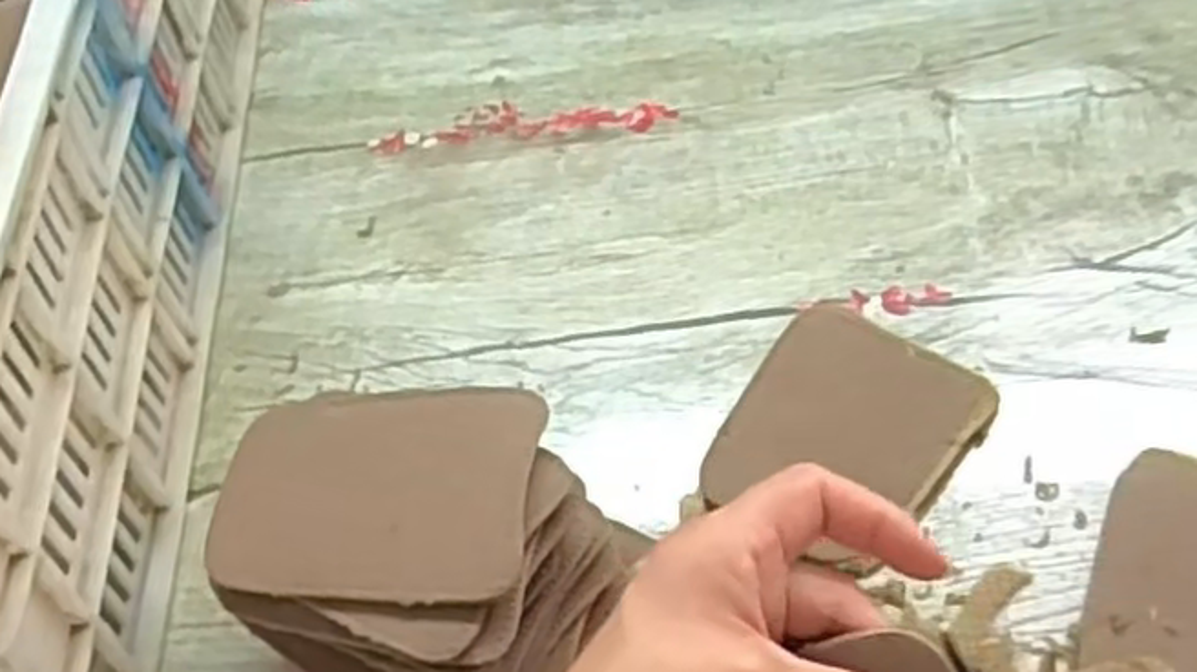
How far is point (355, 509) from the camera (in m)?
0.411
